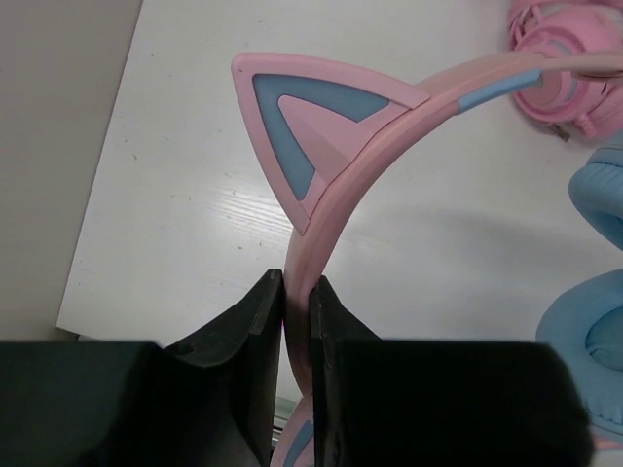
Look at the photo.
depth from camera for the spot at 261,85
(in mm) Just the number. 109
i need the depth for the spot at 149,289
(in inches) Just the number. 19.0
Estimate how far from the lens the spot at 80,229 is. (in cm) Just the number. 49.8
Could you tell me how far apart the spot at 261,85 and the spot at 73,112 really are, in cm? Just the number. 43.9
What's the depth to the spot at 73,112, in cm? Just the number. 44.4
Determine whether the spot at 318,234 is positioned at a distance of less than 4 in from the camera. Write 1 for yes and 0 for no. 0
